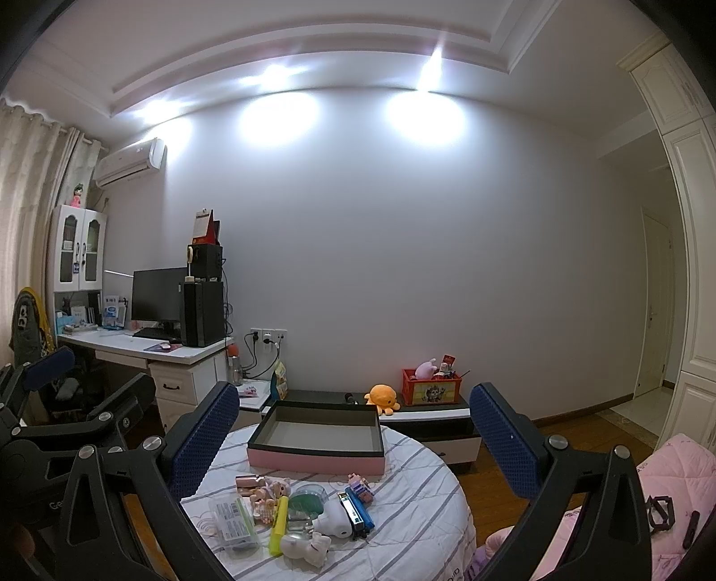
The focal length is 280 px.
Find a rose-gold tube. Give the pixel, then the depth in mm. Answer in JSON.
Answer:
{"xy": [251, 482], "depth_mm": 377}

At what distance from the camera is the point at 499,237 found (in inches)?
63.58

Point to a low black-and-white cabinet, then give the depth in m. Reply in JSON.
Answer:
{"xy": [430, 416], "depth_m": 1.324}

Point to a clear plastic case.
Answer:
(234, 523)

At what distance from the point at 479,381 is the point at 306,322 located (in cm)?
120.9

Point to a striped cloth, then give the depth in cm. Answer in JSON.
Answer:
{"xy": [416, 501], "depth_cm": 38.2}

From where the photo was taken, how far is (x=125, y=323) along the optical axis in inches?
65.38

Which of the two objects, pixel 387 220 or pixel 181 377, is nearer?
pixel 181 377

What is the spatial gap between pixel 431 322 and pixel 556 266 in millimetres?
1091

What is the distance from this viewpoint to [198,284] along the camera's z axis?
133.6 cm

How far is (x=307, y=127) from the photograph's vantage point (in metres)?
1.587

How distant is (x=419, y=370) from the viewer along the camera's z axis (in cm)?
152.6

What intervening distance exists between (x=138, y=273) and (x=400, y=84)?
7.617 ft

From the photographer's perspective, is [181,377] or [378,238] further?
[378,238]

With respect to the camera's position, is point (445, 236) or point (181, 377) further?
point (445, 236)

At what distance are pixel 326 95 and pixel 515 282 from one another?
1.880 meters

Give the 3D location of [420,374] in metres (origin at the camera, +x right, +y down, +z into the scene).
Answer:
(0.392, 0.391, 1.512)

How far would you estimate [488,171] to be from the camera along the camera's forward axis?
5.200 ft

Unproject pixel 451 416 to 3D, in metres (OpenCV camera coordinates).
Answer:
(0.522, 0.580, 1.302)

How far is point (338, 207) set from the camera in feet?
5.313

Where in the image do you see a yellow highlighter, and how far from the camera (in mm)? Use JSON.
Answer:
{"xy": [279, 525], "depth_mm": 294}

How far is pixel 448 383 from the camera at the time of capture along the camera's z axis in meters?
1.458

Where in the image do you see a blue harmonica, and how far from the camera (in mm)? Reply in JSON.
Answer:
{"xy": [356, 514], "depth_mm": 330}
